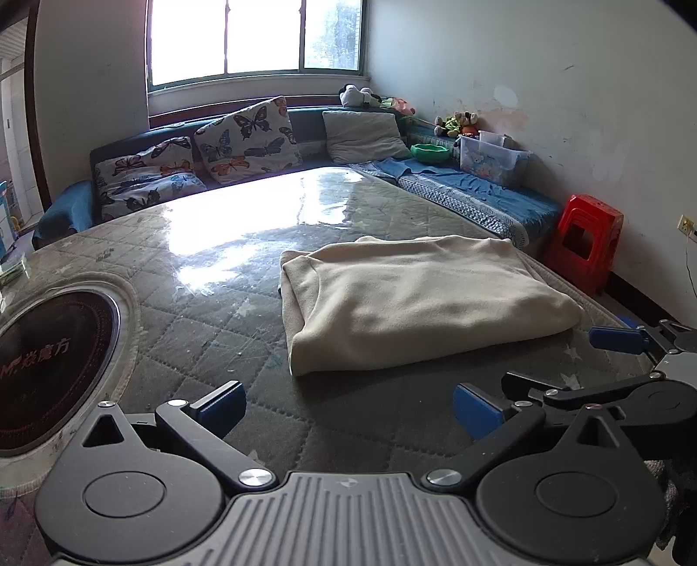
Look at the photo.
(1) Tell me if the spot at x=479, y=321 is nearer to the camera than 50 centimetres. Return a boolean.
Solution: True
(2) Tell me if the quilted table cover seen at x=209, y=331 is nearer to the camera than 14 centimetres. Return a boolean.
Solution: False
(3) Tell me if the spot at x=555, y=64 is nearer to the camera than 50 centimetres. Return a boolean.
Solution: False
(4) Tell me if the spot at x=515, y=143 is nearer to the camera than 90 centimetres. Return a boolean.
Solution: False
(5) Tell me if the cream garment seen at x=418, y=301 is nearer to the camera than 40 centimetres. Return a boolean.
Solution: True
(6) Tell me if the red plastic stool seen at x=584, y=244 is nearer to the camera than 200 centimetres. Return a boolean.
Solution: True
